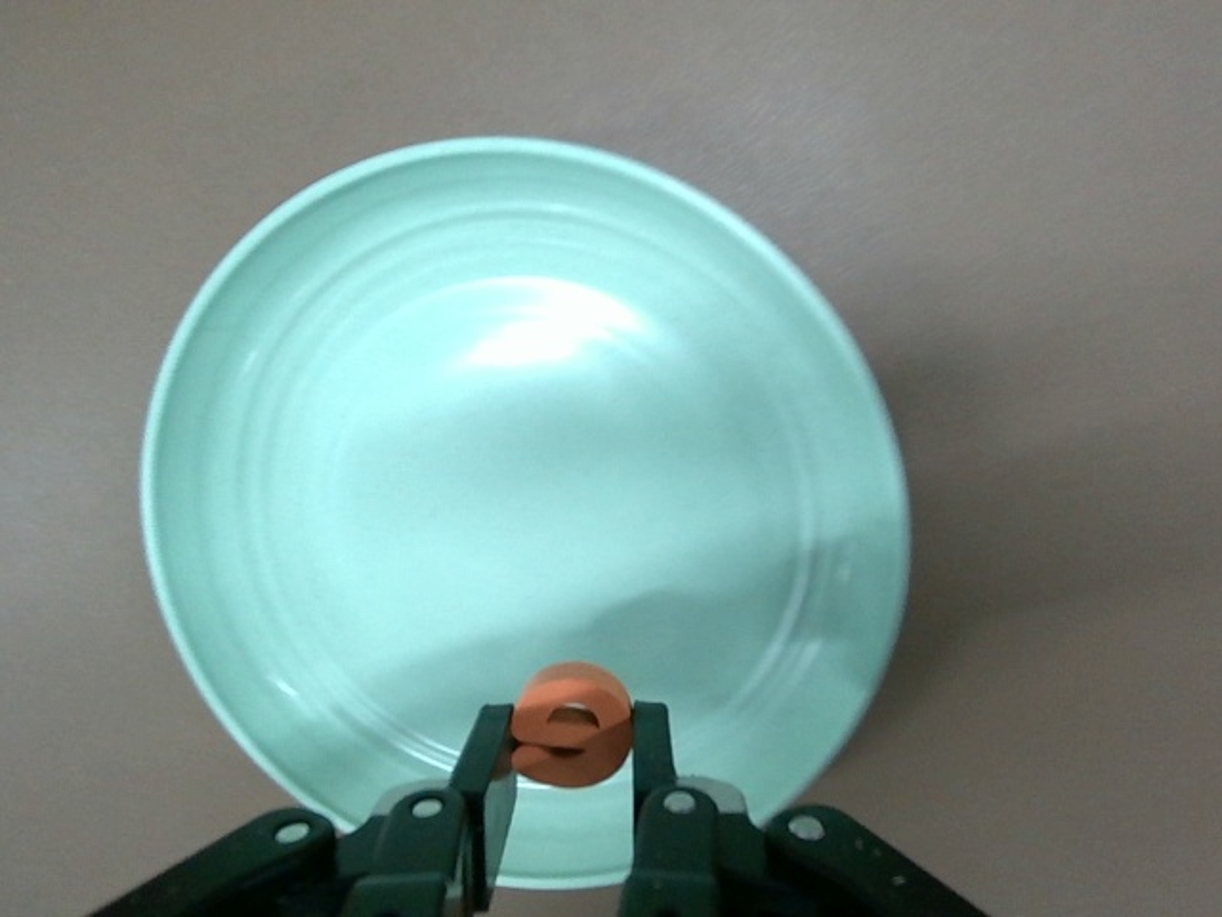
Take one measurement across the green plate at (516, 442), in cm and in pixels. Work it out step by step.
Physical size ≈ 19.4 cm
Edges: (142, 488), (904, 474)
Size in the image = √((904 − 142)² + (488 − 474)²) = 762 px
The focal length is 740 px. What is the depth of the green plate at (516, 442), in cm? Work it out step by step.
Depth = focal length × physical size ÷ size in the image = 740 × 19.4 ÷ 762 = 18.8 cm
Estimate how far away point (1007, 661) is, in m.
0.203
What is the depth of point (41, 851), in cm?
25.9
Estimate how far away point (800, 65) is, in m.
0.179
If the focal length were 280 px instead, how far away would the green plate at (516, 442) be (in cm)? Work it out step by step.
Depth = focal length × physical size ÷ size in the image = 280 × 19.4 ÷ 762 = 7.1 cm
